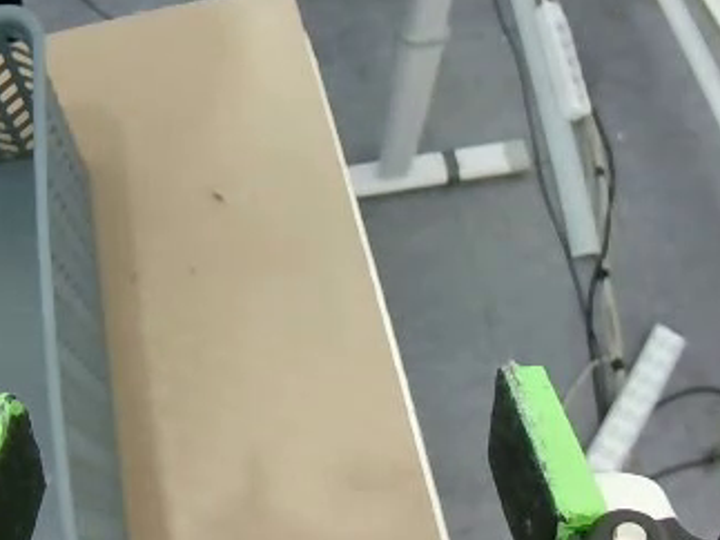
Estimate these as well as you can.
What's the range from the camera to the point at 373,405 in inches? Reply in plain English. The camera depth at the point at 373,405 is 16.3 inches.
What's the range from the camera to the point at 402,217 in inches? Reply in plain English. The camera depth at the point at 402,217 is 57.4 inches.
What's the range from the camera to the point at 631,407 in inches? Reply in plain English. The camera depth at the point at 631,407 is 52.5 inches.
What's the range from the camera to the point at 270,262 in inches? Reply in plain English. The camera depth at the point at 270,262 is 17.2 inches.
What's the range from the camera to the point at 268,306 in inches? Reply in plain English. The camera depth at the point at 268,306 is 16.9 inches.
